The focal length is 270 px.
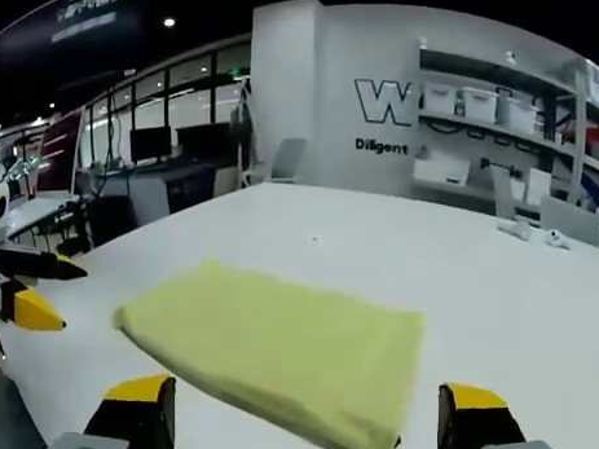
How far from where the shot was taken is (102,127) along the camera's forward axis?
15.318 ft

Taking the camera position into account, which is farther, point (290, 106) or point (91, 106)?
point (91, 106)

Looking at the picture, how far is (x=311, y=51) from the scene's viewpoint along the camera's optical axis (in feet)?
7.562

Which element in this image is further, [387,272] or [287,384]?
[387,272]

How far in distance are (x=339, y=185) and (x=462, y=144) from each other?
4.421 ft

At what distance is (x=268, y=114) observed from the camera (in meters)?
2.625

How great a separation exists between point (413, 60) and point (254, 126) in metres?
1.728

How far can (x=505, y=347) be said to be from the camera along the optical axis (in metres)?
0.261

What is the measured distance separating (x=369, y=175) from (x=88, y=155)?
6.336 m

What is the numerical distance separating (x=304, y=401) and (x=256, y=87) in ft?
9.553

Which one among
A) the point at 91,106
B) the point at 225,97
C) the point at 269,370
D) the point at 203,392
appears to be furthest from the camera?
the point at 91,106

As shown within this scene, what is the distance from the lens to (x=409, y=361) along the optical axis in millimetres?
250

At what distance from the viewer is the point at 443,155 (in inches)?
80.17

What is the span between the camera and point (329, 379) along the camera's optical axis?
0.779 feet

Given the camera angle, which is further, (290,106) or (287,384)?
(290,106)

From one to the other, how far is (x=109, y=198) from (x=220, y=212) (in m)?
2.136

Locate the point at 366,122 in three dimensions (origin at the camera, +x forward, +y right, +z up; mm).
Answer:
(2552, 663, 1032)

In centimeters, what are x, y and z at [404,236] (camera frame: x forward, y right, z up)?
(64.6, 25.9, -2.4)

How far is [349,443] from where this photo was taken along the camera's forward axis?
161 mm

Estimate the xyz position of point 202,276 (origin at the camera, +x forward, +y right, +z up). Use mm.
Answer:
(419, -157, -81)

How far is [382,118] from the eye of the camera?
2488mm

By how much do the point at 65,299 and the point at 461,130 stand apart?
2.909m

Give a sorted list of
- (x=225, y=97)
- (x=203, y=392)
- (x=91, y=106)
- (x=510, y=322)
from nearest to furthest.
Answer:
1. (x=203, y=392)
2. (x=510, y=322)
3. (x=225, y=97)
4. (x=91, y=106)
